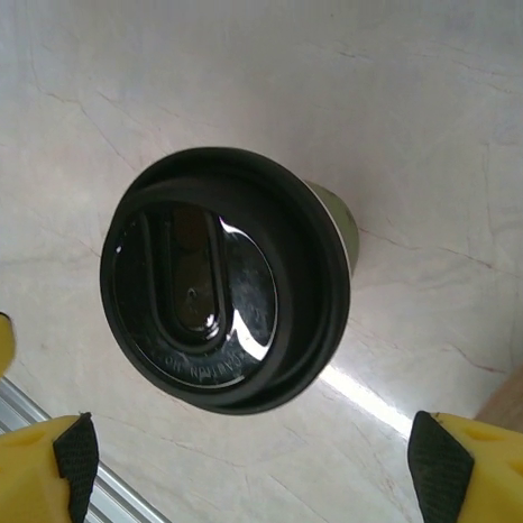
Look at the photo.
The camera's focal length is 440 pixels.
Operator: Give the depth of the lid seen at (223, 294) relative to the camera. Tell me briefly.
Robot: Roughly 12.8 cm.
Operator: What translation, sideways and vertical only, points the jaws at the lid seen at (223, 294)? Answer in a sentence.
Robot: Jog 0.8 cm left and 1.0 cm up.
